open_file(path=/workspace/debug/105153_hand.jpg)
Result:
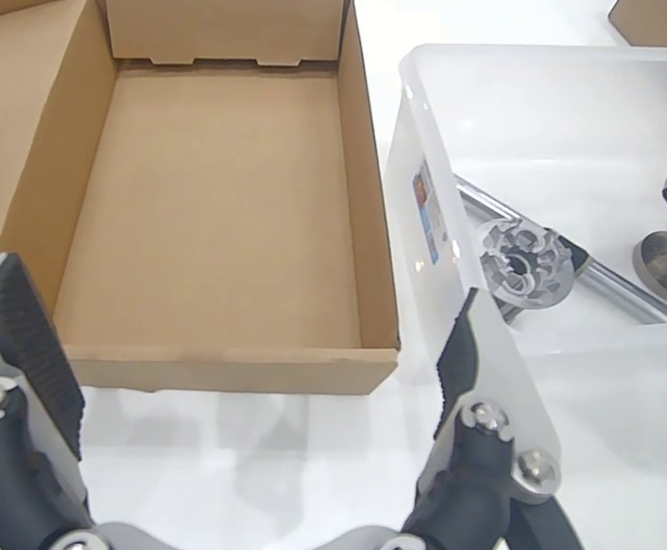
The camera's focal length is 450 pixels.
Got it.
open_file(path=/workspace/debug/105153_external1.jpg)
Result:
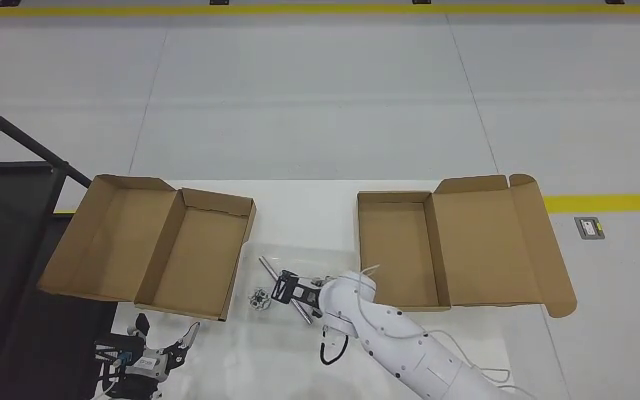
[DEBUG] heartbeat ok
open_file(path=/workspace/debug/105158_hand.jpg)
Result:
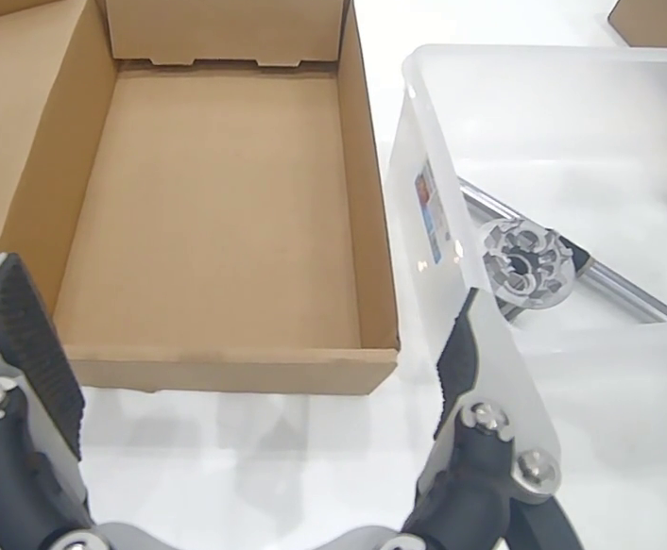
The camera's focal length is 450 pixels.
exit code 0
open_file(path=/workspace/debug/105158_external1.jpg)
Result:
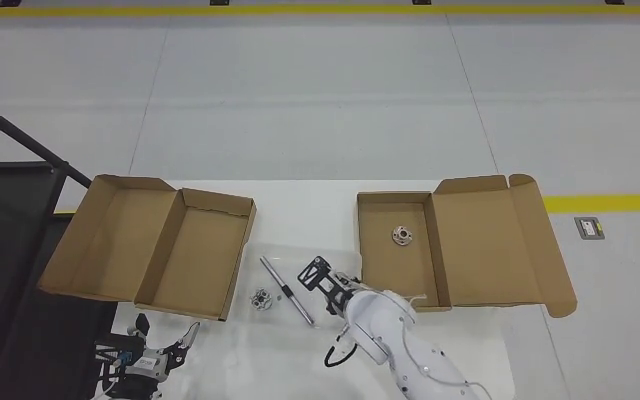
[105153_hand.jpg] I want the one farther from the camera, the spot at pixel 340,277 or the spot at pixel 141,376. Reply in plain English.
The spot at pixel 340,277, it's more distant.
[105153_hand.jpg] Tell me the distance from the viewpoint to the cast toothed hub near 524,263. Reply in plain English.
I'd estimate 29 cm.
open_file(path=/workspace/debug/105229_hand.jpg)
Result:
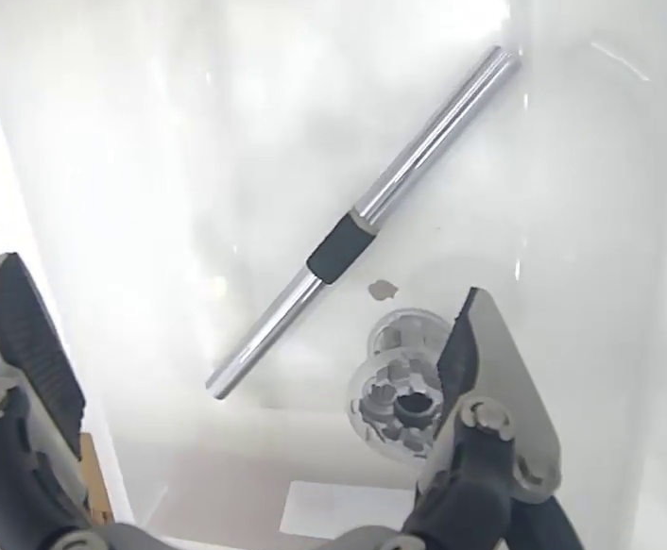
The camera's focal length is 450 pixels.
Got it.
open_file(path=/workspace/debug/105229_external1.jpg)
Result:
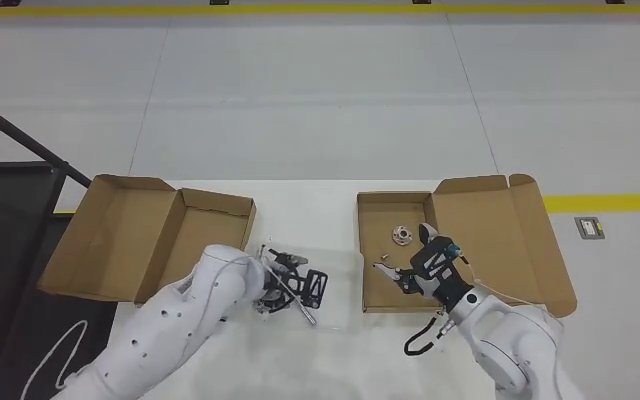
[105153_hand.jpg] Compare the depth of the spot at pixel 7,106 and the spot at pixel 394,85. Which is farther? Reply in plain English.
The spot at pixel 394,85.
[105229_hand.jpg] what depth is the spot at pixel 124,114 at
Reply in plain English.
21 cm.
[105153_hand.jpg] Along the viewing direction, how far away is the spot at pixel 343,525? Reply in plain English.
25 cm.
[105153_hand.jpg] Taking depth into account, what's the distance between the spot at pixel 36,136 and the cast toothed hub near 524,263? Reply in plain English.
Looks like 31 cm.
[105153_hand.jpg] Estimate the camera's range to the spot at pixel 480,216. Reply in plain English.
I'd say 35 cm.
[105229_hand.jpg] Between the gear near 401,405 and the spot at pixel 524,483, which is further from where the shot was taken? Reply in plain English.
I think the gear near 401,405.
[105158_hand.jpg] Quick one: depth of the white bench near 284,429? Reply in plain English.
It's roughly 27 cm from the lens.
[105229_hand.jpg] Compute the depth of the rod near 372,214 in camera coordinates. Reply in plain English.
The camera is 21 cm from the rod near 372,214.
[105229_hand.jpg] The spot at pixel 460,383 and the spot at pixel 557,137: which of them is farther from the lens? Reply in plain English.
That's the spot at pixel 557,137.
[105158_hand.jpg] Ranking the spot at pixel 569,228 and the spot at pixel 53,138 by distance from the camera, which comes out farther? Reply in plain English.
My answer is the spot at pixel 569,228.
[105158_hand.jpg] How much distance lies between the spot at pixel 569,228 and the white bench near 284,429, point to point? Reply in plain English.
About 25 cm apart.
